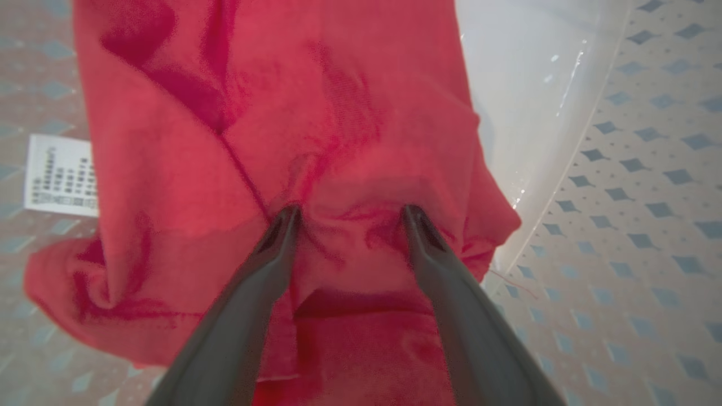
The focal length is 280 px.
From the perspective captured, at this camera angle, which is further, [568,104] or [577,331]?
[568,104]

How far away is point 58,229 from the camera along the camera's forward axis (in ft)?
0.339

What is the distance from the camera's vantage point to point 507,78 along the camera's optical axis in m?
0.129

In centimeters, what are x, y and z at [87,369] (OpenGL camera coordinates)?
(-10.9, -7.0, -10.2)

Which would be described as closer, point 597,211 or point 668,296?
point 668,296

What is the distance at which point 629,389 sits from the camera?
0.075 metres

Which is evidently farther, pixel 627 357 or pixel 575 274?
pixel 575 274

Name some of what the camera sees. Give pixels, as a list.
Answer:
- red garment (316, 129)

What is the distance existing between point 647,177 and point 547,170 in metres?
0.039

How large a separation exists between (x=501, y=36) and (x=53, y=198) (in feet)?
0.651

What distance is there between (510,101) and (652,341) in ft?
0.342

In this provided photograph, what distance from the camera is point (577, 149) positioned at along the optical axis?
11.3 centimetres

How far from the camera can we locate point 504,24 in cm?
12.2

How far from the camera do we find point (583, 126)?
11.2cm

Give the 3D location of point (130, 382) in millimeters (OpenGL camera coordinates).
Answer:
(-94, -77, -106)

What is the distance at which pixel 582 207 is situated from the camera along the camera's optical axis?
10.6cm

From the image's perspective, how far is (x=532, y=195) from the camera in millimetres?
129

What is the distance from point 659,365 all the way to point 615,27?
4.66 inches
